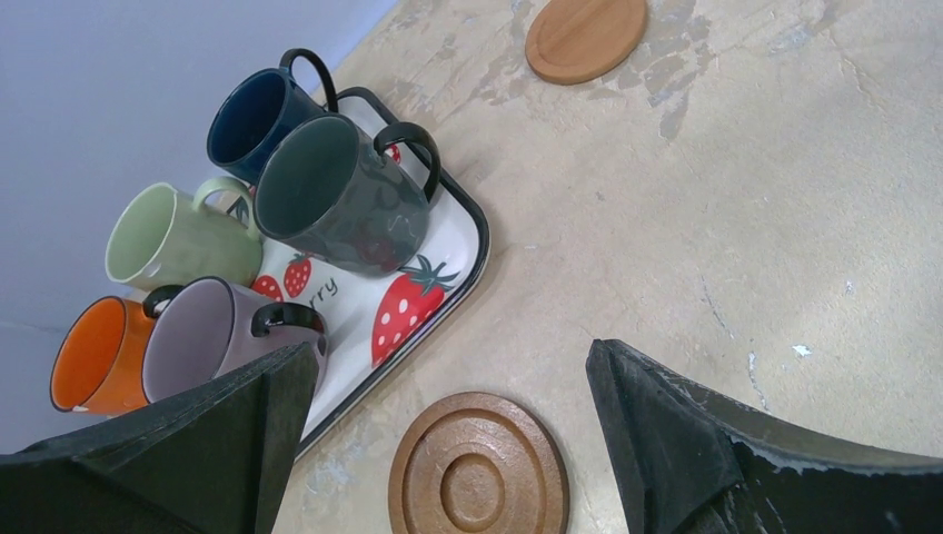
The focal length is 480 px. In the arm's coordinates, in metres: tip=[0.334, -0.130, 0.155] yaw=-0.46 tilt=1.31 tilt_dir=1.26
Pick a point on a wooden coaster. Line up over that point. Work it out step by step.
Wooden coaster: pixel (479, 472)
Going straight down, the gripper lands at: (586, 415)
Gap right in the image ≈ -0.062 m
Gap up in the image ≈ -0.028 m
Image right, in the arm's axes = (cos(yaw), sin(yaw)) = (cos(-0.46), sin(-0.46)) = (0.896, -0.444)
Image up, in the arm's axes = (-sin(yaw), cos(yaw)) = (0.444, 0.896)
Move = gap right * image right + gap up * image up = -0.062 * (0.896, -0.444) + (-0.028) * (0.444, 0.896) = (-0.068, 0.002) m
New position = tip + move = (0.334, -0.130) + (-0.068, 0.002) = (0.266, -0.128) m
Distance to move = sqrt((-0.068)^2 + 0.002^2) = 0.068 m
Already lined up (within 0.02 m)? 0.068 >= 0.02, so no
